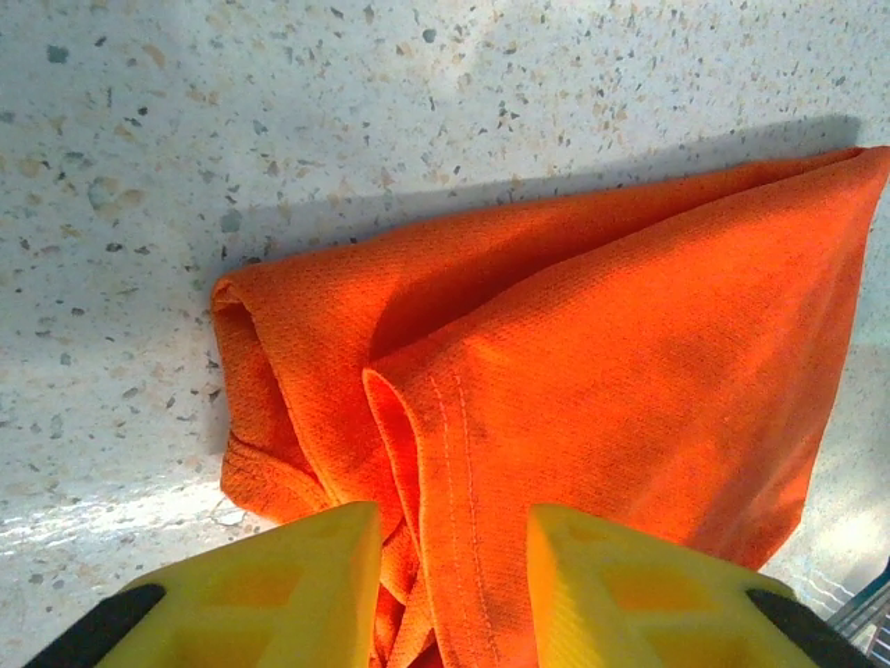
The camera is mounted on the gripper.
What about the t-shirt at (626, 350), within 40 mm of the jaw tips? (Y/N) N
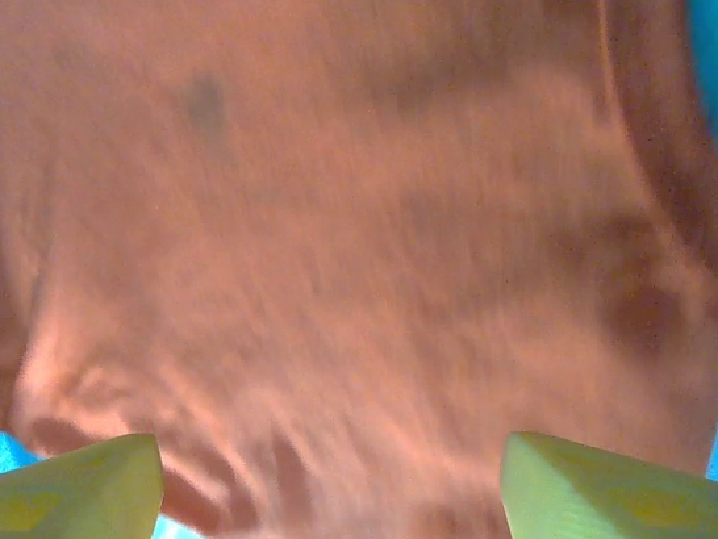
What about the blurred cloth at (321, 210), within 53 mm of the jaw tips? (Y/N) N
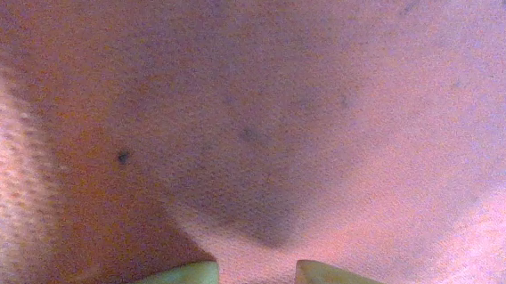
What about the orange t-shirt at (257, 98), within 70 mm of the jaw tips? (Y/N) Y
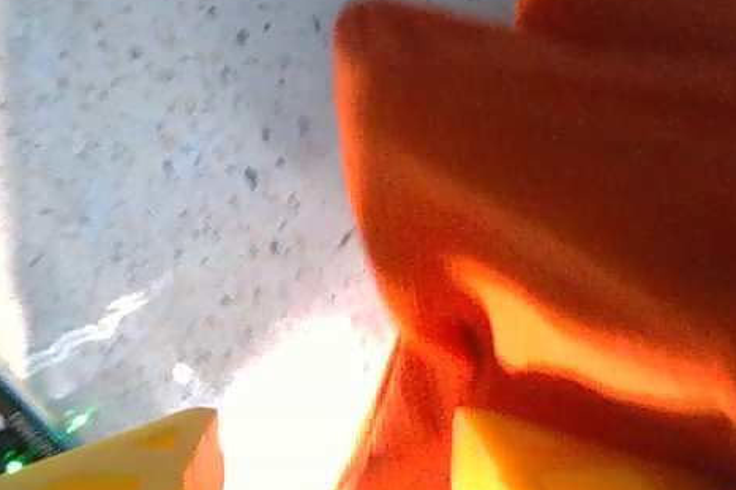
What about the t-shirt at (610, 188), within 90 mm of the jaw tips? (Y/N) Y
